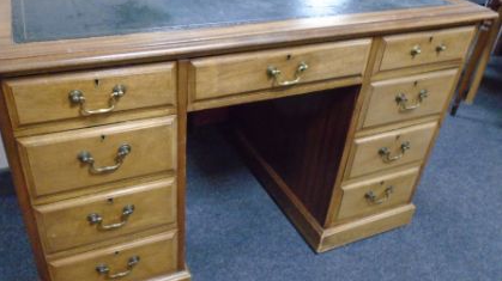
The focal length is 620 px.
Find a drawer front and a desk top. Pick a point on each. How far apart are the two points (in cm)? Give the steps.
Drawer front: pixel (276, 68), depth: about 156.2 cm
Desk top: pixel (191, 13), depth: about 157.9 cm
Offset in the image plane: about 25.7 cm
Depth offset = 157.9 - 156.2 = 1.7 cm
Straight-line distance = sqrt(offset in the image plane^2 + depth offset^2) = sqrt(25.7^2 + 1.7^2) = 25.8 cm
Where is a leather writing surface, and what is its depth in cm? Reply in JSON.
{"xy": [194, 0], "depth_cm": 167.7}
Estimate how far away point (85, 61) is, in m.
1.356
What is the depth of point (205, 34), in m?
1.473
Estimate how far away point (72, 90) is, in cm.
138.8
